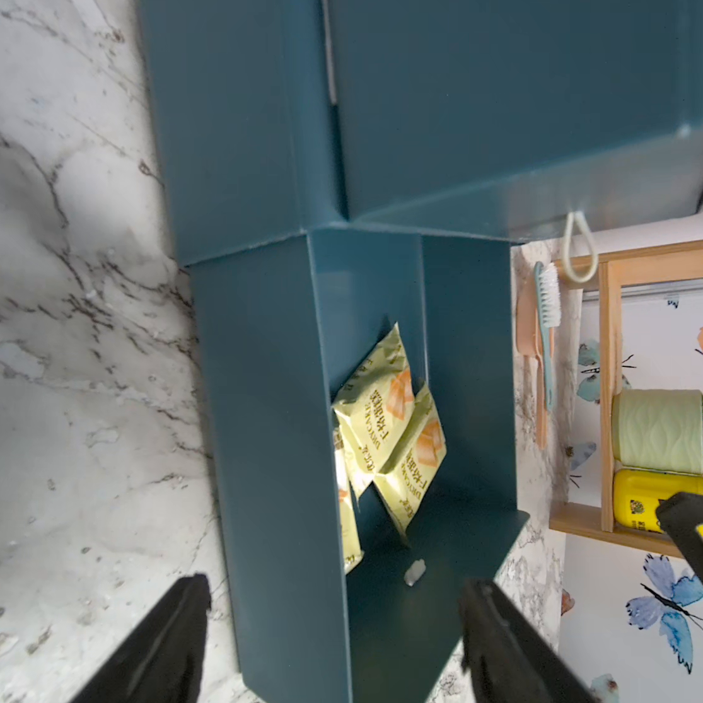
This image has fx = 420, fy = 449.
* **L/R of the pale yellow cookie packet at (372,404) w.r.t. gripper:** Right
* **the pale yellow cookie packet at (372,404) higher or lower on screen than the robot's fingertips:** Higher
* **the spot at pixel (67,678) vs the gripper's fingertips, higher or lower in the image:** Lower
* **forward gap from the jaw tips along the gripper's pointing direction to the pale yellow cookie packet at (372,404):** 117 mm
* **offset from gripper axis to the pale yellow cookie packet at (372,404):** 19 mm right / 27 mm down
